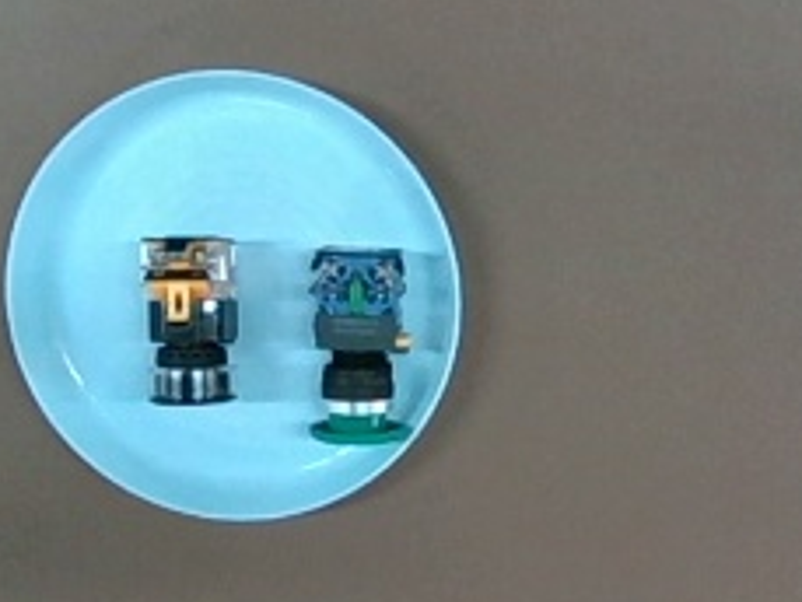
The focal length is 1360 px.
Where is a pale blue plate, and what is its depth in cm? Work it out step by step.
Pixel: (243, 155)
Endpoints: (8, 295), (460, 295)
Span in pixels = 460 − 8 = 452 px
True span ≈ 18.5 cm
Distance from the camera = focal length × true span ÷ span in pixels = 1360 × 18.5 ÷ 452 = 55.7 cm
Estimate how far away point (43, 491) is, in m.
0.58
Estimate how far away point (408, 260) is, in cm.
55.8
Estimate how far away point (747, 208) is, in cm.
55.4
